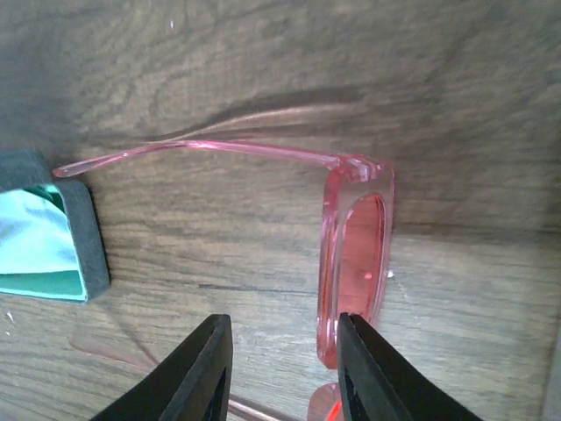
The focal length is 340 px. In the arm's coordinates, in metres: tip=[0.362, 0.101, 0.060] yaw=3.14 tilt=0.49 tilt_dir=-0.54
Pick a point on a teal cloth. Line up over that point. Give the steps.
Teal cloth: pixel (39, 267)
Spot straight below the gripper: (332, 276)
Error right in the picture ≈ -0.180 m
Error up in the picture ≈ -0.021 m, after correcting for the viewing angle (in raw pixels, the point is above the landing spot)
Picture right, in the arm's axes = (cos(yaw), sin(yaw)) = (cos(3.14), sin(3.14)) = (-1.000, 0.002)
Picture up, in the arm's axes = (-sin(yaw), cos(yaw)) = (-0.002, -1.000)
Move = error right × picture right + error up × picture up = -0.180 × (-1.000, 0.002) + (-0.021) × (-0.002, -1.000) = (0.180, 0.021) m
Target = tip + move = (0.362, 0.101) + (0.180, 0.021) = (0.542, 0.122) m
Distance to move = √(0.180² + 0.021²) = 0.181 m
Already lined up (within 0.02 m)? 0.181 ≥ 0.02, so no
